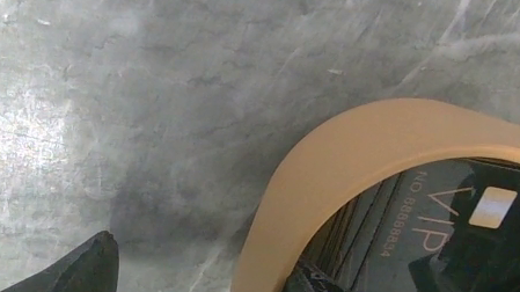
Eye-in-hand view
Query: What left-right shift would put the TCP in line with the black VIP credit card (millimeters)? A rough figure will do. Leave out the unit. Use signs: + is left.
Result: -70
